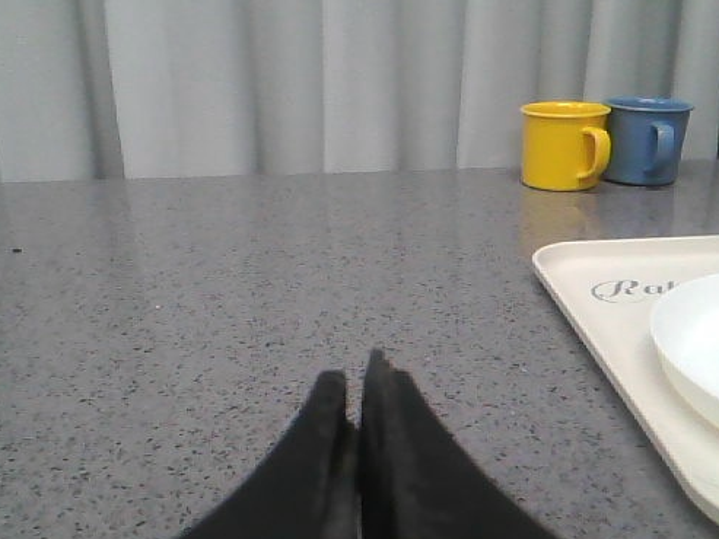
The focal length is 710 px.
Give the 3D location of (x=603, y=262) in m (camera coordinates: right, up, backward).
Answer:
(0.155, 0.004, -0.453)

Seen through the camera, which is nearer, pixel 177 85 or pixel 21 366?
pixel 21 366

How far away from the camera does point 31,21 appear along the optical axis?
2.162ft

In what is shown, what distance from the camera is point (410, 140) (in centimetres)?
72.7

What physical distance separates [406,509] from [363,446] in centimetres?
3.6

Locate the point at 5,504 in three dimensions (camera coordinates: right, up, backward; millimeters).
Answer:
(-126, -84, -259)

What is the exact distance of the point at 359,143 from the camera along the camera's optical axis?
0.715 m

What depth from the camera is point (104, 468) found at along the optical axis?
0.908 ft

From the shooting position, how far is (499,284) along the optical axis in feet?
1.423

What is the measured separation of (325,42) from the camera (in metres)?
0.678

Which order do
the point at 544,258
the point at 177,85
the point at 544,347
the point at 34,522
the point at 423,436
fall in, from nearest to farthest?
1. the point at 423,436
2. the point at 34,522
3. the point at 544,347
4. the point at 544,258
5. the point at 177,85

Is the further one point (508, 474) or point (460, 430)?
point (460, 430)

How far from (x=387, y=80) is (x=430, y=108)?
0.054m

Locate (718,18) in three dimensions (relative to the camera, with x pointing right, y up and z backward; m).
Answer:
(0.340, 0.238, -0.675)

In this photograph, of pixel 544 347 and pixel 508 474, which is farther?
pixel 544 347

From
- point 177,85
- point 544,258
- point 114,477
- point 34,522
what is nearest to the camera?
point 34,522

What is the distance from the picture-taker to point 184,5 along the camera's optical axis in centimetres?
65.7

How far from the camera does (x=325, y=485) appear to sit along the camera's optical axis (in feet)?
0.268

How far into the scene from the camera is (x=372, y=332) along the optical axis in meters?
0.377

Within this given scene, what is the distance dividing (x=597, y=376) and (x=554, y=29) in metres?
0.465

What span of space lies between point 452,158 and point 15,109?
427 mm

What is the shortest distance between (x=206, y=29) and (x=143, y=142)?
126 mm
